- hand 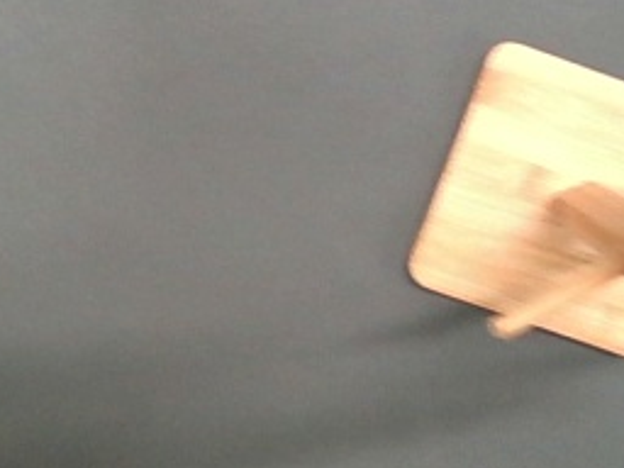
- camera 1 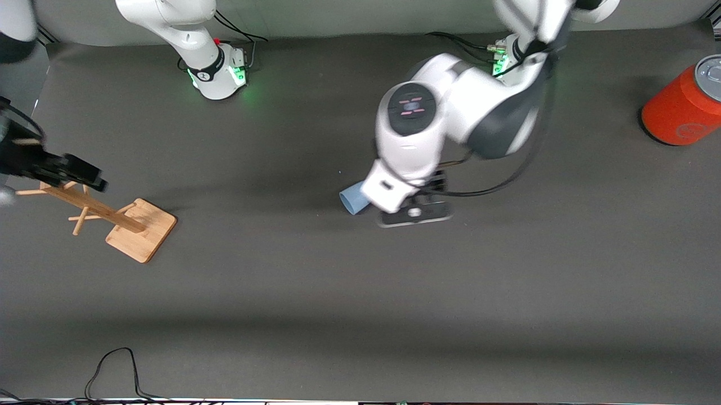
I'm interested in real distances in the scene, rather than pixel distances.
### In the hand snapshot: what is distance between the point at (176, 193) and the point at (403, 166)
~14.3 cm

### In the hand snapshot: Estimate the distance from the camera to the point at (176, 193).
~59.4 cm

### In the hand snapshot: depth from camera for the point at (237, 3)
~57.2 cm

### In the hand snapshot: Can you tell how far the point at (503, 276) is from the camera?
~60.1 cm

